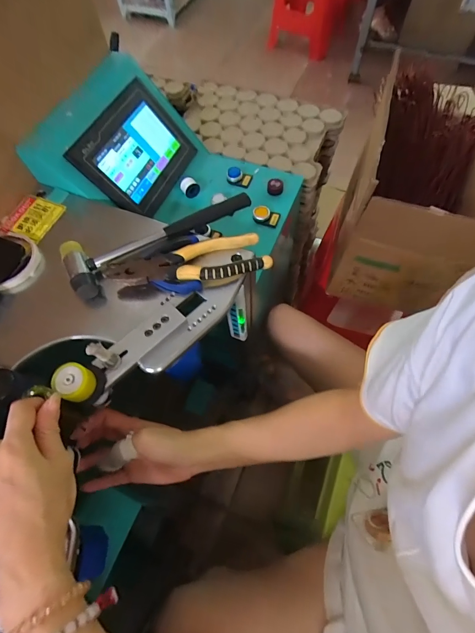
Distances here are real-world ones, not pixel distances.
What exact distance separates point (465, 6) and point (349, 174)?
1.09 metres

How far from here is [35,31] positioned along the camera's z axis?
46.4 cm

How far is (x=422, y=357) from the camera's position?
0.29m

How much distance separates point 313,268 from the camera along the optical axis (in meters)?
1.25

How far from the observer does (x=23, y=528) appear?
24.0 cm

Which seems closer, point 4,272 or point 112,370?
point 112,370

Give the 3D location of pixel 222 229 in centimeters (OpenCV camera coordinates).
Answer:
(-2.6, -14.8, 55.8)

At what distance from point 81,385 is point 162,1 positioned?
272.5 centimetres

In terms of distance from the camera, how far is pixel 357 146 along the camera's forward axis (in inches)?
60.60

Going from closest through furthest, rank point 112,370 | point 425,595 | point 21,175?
1. point 425,595
2. point 112,370
3. point 21,175

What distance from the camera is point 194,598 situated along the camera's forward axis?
521 mm

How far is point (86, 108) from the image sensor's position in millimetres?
494

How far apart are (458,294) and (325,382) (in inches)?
16.32

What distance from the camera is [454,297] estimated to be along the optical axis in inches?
10.26

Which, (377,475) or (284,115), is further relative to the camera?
(284,115)

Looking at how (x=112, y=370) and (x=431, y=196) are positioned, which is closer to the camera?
(x=112, y=370)

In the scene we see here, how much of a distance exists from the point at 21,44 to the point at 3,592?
2.126 feet

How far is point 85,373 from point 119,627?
66.2cm

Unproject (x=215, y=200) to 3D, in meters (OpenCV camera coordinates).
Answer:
(-0.039, -0.205, 0.577)

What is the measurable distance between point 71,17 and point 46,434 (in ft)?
1.83

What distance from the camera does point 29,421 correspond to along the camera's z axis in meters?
0.29

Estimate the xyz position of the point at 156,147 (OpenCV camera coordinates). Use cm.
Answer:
(-14.1, -29.3, 57.0)

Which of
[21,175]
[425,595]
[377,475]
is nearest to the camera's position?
[425,595]
